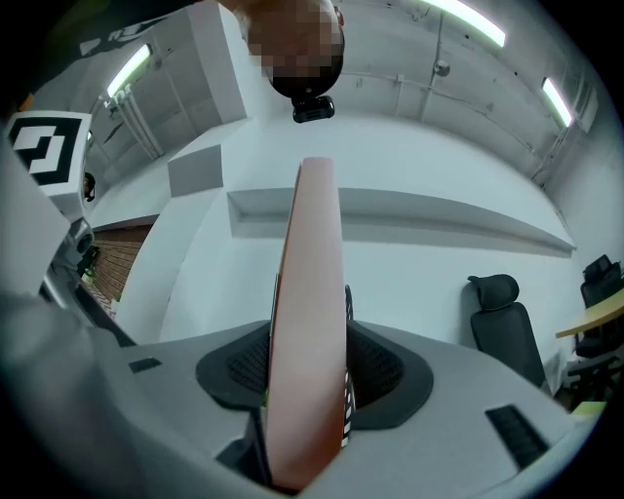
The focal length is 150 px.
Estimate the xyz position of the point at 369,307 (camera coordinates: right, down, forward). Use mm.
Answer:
(212, 213, 487)

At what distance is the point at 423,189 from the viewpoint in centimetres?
55.1

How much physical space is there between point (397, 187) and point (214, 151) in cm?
85.4

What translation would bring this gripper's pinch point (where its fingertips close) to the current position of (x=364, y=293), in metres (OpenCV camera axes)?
(0.207, 0.116, 0.407)

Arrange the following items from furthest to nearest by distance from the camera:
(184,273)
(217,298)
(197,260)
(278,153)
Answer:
(278,153)
(217,298)
(197,260)
(184,273)

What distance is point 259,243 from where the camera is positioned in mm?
660

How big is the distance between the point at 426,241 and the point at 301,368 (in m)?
0.779

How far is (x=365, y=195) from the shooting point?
23.19 inches

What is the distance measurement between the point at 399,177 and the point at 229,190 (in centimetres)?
80.9

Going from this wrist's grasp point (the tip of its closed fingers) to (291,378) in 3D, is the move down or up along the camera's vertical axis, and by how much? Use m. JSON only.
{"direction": "down", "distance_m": 0.030}

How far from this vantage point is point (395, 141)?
0.817 metres

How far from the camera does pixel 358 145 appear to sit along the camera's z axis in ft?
2.534

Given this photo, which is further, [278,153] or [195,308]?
[278,153]

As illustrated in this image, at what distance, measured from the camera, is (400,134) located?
0.898 m

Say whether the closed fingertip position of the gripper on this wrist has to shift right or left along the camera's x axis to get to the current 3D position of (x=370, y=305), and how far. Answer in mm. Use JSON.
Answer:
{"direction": "right", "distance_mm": 224}

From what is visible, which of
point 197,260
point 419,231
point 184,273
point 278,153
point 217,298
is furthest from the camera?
point 278,153

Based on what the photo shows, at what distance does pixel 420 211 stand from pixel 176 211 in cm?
118.7

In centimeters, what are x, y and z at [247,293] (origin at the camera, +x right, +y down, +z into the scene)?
(-24.6, 17.9, 53.9)

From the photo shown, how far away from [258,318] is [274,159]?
2.583 ft

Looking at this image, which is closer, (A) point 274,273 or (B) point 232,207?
(A) point 274,273

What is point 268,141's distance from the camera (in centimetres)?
89.0

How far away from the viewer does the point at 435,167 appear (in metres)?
0.653

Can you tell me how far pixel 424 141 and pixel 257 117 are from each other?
130.5cm

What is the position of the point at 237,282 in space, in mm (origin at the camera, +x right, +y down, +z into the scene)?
(-300, 141, 567)

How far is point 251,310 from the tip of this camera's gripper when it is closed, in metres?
0.485

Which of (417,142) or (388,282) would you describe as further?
(417,142)

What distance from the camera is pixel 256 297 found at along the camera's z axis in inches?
20.83
